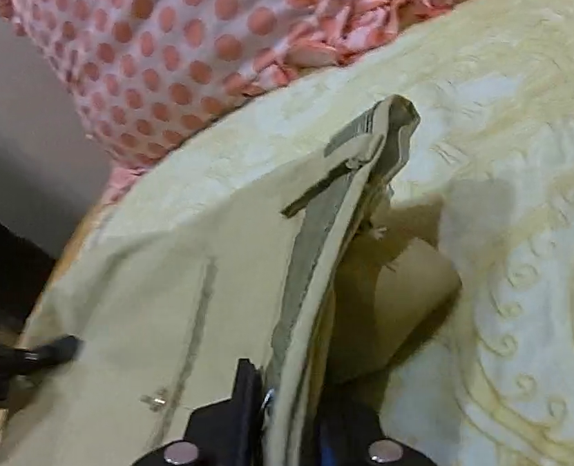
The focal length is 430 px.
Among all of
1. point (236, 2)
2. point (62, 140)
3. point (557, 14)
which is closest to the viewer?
point (557, 14)

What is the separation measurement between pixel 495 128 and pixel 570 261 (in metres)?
0.07

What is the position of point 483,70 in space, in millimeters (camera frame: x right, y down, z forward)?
(99, -84, 188)

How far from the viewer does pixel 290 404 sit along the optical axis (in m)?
0.09

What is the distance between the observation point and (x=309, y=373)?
3.84 inches

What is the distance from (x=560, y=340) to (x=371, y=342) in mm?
54

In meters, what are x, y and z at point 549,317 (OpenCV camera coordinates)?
(0.071, 0.022, 0.097)

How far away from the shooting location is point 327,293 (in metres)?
0.11

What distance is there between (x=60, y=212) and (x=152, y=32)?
0.84m

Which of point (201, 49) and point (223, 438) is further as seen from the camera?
point (201, 49)

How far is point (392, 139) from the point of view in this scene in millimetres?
125

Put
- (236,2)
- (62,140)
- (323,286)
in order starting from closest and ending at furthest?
(323,286) → (236,2) → (62,140)

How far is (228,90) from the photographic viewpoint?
422 mm

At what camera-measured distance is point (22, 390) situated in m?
0.28

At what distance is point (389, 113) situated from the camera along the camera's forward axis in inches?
5.01

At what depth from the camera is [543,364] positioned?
9.1 centimetres

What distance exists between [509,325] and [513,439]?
3.3 centimetres

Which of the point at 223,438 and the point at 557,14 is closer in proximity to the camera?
the point at 223,438

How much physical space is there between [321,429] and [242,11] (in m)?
0.38

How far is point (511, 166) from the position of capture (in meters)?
0.14

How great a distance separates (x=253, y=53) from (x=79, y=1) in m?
0.26

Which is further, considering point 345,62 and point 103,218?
point 103,218

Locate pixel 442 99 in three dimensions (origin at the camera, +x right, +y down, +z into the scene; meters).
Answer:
(0.077, -0.068, 0.196)
